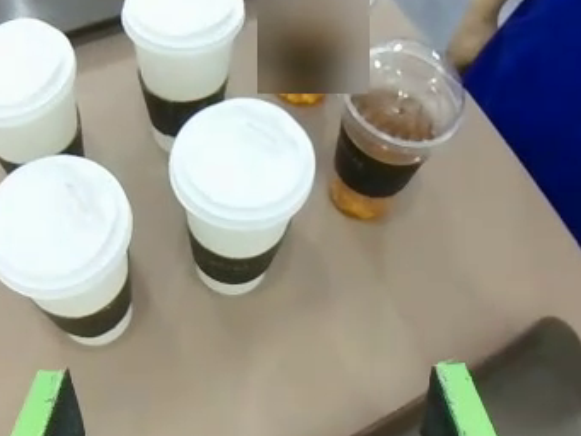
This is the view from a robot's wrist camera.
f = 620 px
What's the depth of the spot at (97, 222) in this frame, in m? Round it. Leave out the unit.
0.33

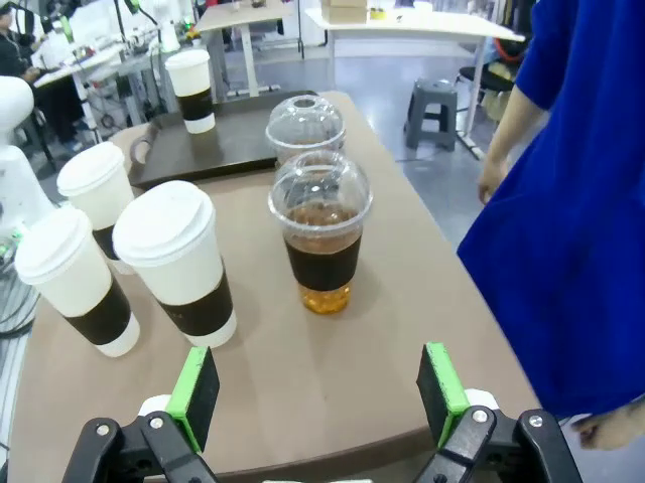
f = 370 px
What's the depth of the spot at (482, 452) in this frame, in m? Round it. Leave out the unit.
0.08

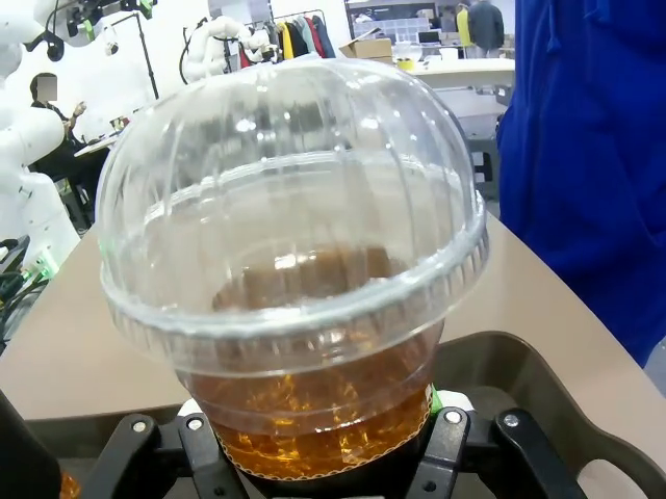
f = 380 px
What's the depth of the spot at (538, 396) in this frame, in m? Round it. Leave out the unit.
0.18

